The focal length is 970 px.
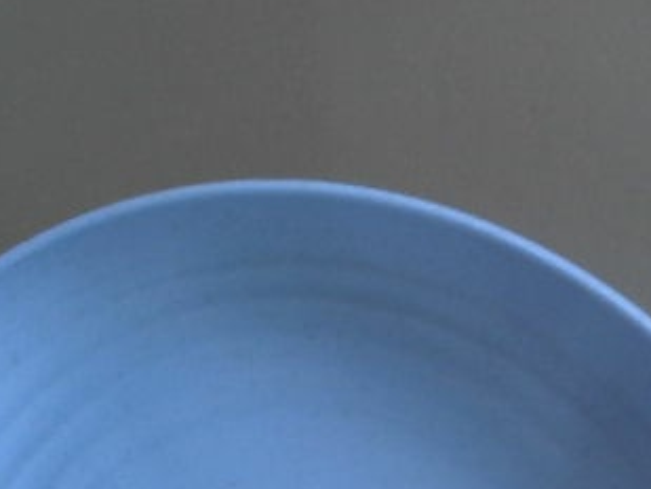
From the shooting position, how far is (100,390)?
0.727 feet

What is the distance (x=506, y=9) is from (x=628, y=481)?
10.6 cm

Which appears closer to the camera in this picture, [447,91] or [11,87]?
[447,91]

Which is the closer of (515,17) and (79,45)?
(515,17)

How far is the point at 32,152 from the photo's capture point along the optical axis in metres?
0.24

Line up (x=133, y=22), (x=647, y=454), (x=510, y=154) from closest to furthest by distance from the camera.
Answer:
1. (x=647, y=454)
2. (x=510, y=154)
3. (x=133, y=22)

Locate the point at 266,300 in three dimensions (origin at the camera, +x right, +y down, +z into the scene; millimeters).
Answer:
(-13, 12, 213)

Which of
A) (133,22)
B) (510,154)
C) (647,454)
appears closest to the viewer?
(647,454)

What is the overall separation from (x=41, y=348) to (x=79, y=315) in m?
0.01

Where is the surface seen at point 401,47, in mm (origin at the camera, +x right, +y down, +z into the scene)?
(17, -44, 223)

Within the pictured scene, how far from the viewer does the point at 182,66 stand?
23.4cm

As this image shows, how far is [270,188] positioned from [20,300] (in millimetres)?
62

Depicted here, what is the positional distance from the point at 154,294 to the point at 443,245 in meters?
0.07

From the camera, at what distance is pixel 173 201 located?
20.0 centimetres

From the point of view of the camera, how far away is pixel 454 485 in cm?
20.7

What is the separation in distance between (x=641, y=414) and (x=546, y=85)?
0.243 ft

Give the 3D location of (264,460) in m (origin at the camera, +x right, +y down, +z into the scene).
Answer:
(-0.014, 0.049, 0.217)

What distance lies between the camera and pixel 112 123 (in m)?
0.24

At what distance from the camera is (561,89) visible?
214 mm

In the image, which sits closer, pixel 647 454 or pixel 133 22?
pixel 647 454

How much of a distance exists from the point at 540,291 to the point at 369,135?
56 mm

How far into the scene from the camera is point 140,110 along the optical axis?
0.24 metres

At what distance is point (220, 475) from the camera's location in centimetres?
21.9
